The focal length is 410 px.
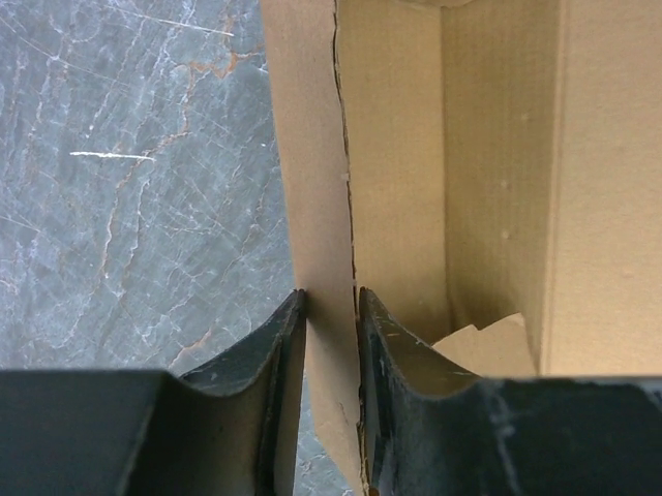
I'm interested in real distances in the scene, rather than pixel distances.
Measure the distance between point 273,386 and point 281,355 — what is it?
19 millimetres

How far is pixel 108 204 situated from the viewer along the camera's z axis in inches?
10.62

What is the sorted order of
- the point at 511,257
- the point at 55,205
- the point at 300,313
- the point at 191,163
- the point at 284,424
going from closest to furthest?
the point at 284,424
the point at 300,313
the point at 511,257
the point at 191,163
the point at 55,205

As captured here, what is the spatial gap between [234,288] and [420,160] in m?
0.144

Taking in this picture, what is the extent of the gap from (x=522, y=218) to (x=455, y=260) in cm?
3.7

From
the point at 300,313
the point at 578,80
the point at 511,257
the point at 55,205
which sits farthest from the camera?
the point at 55,205

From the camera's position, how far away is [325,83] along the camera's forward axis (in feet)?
0.403

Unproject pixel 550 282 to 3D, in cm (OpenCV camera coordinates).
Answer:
(8.9, 1.4, 16.8)

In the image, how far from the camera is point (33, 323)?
33.6 centimetres

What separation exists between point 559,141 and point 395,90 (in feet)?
0.219

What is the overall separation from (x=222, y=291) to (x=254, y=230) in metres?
0.051

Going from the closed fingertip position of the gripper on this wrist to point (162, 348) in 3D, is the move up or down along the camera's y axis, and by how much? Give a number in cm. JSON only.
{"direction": "down", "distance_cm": 5.4}

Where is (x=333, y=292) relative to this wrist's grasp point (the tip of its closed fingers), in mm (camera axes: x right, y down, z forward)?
(1, -5, -13)

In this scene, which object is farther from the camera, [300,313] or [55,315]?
[55,315]

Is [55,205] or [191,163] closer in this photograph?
[191,163]

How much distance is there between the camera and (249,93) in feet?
0.706

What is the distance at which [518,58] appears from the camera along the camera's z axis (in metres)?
0.156

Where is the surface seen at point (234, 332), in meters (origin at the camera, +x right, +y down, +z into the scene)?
(-0.068, 0.055, 0.268)

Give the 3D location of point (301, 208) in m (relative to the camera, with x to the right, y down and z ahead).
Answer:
(-0.013, -0.015, 0.145)

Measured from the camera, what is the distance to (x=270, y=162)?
0.224 meters

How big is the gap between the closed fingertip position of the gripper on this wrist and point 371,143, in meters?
0.067

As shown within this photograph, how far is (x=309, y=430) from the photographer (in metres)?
0.274

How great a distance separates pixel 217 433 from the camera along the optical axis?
1.88 inches

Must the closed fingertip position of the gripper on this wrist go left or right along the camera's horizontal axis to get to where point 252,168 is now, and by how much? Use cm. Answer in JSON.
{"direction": "left", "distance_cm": 4.5}

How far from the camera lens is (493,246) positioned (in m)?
0.179

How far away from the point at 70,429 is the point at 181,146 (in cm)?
23.2

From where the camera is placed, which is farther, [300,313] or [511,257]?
[511,257]
